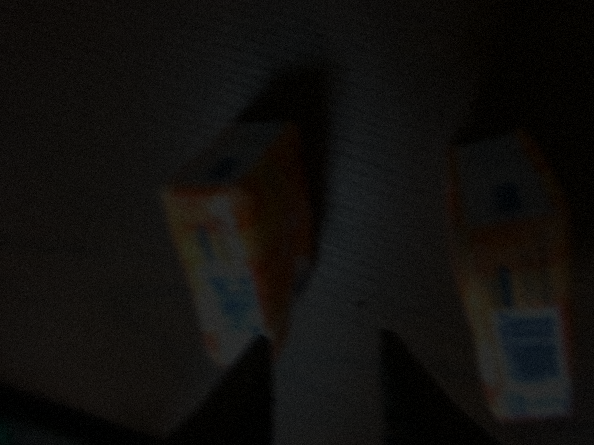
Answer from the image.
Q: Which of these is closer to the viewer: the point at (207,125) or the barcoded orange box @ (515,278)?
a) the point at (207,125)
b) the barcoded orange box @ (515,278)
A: b
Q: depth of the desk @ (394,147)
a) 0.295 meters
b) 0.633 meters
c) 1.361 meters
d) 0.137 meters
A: d
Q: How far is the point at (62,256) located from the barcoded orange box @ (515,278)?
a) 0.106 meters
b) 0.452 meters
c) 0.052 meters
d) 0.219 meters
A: d
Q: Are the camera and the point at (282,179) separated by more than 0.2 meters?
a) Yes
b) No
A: b
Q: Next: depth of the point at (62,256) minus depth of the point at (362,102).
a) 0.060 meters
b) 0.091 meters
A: b
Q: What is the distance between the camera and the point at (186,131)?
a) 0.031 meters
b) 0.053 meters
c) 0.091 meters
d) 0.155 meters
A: d
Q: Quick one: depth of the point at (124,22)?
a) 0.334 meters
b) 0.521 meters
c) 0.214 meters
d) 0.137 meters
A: d
